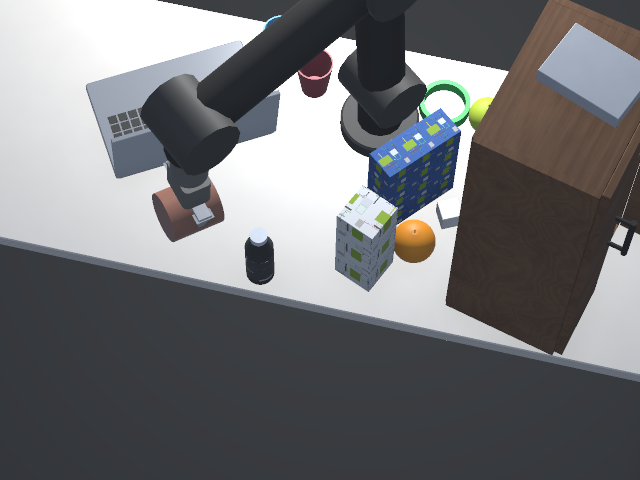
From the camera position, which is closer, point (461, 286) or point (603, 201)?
point (603, 201)

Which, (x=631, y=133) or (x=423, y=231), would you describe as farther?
(x=423, y=231)

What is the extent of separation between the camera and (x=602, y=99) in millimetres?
2778

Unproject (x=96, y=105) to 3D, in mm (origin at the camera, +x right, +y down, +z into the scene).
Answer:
(-409, -246, 3458)

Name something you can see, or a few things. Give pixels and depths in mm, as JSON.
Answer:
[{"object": "bottle", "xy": [259, 257], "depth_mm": 3219}]

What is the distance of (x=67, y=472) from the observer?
3.923 meters

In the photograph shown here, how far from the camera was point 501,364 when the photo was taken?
4038mm

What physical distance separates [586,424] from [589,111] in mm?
1326

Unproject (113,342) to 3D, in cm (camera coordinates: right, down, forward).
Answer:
(-44.3, 22.0, 405.4)

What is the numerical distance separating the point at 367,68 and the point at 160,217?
43.3cm

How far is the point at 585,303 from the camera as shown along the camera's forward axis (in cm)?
323.5

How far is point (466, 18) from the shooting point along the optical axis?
4426mm

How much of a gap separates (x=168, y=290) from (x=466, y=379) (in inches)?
26.51

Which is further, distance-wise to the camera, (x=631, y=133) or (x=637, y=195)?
(x=637, y=195)

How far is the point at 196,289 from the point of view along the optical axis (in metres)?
4.111

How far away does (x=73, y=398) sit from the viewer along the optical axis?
13.111 ft

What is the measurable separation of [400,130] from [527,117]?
2.096 feet

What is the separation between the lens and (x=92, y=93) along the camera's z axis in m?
3.469
